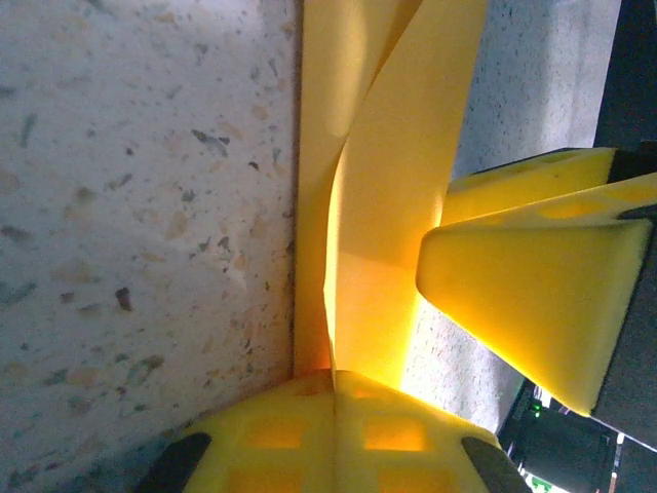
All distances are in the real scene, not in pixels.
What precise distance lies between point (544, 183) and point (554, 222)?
4.8 cm

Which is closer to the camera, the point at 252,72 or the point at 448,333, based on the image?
the point at 252,72

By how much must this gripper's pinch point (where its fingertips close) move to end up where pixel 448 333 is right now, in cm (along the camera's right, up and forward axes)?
(5.0, -0.3, 7.8)

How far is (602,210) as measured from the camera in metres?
0.071

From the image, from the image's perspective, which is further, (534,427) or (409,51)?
(534,427)

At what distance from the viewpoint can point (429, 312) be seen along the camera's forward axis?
0.148 metres

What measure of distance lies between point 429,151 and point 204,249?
2.67 inches

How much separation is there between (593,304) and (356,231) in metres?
0.047

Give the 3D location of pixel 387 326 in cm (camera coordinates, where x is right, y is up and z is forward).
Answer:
(1.6, -2.1, 10.7)

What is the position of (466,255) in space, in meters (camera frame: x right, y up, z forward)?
(0.027, -0.002, 0.079)

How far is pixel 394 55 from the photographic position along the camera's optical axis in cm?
8.9

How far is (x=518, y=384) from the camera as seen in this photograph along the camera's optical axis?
35.6 centimetres

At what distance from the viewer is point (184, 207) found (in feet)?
0.195

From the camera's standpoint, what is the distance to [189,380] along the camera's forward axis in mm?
66

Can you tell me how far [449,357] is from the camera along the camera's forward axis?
0.587 feet

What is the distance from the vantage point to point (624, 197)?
74 millimetres

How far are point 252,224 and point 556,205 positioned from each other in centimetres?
6.0

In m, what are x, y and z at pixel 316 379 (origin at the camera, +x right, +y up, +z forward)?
(-0.002, -0.028, 0.084)

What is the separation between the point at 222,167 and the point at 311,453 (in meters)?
0.046

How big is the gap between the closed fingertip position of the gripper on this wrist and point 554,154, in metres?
0.097

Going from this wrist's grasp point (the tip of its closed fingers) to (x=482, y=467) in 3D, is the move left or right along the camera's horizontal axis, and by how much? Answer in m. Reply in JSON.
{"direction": "right", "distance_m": 0.020}

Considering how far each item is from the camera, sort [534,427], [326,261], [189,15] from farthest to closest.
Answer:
1. [534,427]
2. [326,261]
3. [189,15]

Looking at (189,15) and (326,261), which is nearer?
(189,15)

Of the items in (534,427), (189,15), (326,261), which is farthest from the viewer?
(534,427)

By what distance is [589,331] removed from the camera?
0.065m

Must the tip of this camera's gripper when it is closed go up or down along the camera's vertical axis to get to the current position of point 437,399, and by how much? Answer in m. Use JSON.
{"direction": "down", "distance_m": 0.034}

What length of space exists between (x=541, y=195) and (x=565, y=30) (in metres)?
0.187
